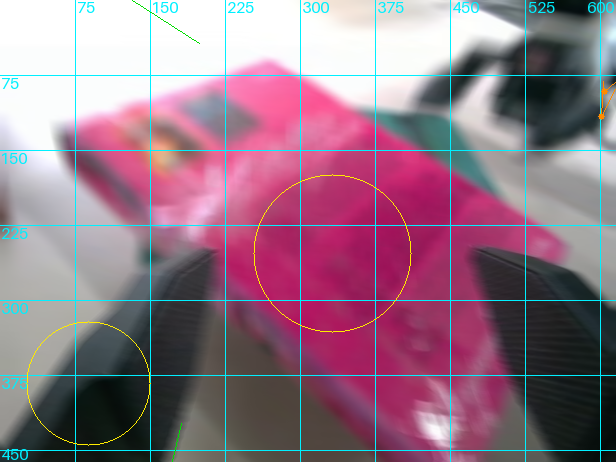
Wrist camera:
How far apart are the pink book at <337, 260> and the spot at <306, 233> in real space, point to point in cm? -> 1.8cm
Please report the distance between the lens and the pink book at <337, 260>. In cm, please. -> 15.7cm
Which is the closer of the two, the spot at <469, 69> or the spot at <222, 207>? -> The spot at <222, 207>
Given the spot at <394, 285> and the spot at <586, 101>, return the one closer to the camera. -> The spot at <394, 285>
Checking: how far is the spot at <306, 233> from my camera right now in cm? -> 16.3cm
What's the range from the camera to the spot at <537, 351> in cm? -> 7.6cm
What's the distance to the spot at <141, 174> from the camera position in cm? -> 16.2cm
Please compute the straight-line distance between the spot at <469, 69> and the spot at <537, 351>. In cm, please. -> 26.8cm
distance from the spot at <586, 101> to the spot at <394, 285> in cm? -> 20.1cm
